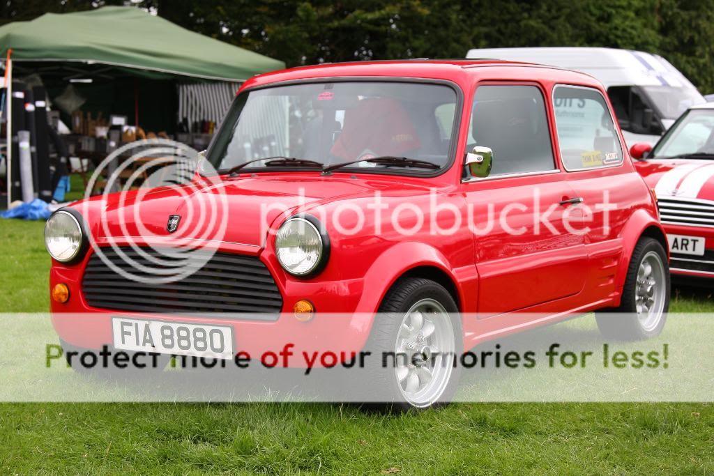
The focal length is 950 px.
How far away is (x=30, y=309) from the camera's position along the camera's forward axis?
22.3ft

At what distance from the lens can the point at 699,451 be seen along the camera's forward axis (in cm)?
396

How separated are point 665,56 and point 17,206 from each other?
107 ft

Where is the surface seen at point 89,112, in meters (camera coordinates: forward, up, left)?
(21.52, 2.86, 6.08)

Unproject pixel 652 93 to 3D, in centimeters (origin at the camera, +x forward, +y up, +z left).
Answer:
(1619, 248, -505)

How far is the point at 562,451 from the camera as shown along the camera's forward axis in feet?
13.0

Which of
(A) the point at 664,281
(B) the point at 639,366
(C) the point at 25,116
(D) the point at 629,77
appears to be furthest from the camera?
(D) the point at 629,77

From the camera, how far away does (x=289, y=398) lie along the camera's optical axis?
4.37 m

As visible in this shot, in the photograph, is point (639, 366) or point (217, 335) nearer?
point (217, 335)

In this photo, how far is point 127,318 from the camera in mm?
4363

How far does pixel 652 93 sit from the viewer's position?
638 inches

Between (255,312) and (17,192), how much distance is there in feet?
33.8

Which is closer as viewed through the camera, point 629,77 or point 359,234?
point 359,234

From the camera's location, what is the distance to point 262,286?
4074 millimetres

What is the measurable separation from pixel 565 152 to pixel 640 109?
11.1m

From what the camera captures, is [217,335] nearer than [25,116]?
Yes

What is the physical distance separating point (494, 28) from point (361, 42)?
4530mm

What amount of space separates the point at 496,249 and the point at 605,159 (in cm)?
157

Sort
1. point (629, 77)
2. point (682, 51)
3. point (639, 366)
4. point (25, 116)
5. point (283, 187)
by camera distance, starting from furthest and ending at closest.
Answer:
point (682, 51), point (629, 77), point (25, 116), point (639, 366), point (283, 187)

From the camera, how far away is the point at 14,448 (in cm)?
388

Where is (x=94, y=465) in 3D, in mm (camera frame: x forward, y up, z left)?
(3691, -890, 1025)

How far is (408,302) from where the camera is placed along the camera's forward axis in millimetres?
4219

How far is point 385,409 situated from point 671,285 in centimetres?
455
